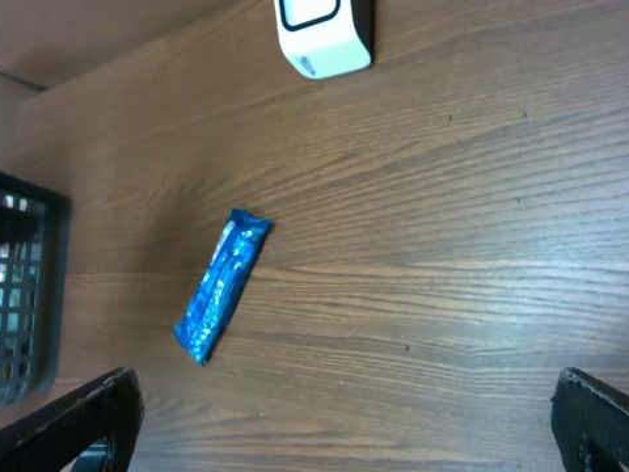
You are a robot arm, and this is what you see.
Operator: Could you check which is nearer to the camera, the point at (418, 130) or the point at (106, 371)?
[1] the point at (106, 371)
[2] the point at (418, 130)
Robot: 2
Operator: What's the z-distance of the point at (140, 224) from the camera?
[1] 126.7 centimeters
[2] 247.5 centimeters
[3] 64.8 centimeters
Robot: 3
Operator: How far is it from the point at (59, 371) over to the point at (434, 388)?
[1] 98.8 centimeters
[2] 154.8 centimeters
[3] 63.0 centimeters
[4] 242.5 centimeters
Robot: 3
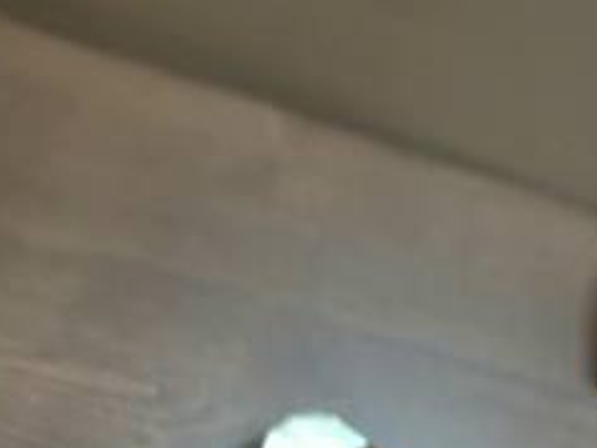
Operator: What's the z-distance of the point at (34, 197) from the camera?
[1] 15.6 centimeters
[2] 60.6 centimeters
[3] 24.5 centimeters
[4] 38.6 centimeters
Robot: 2
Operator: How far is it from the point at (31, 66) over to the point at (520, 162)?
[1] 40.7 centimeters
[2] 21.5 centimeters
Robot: 1
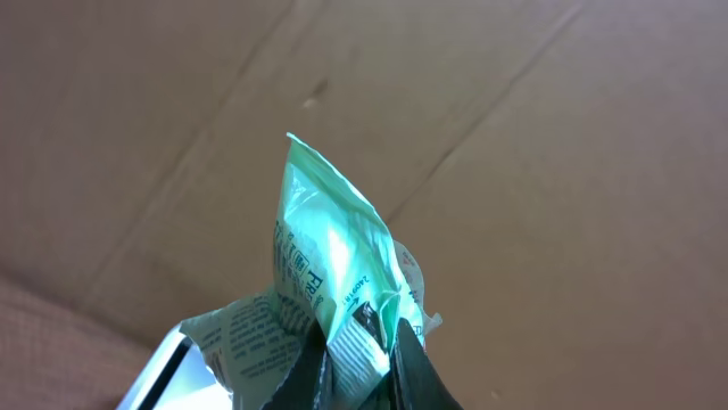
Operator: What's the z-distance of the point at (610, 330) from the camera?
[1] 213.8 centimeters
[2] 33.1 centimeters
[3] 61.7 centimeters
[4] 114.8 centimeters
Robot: 2
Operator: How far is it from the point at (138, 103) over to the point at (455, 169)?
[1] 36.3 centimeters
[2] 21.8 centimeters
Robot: 2
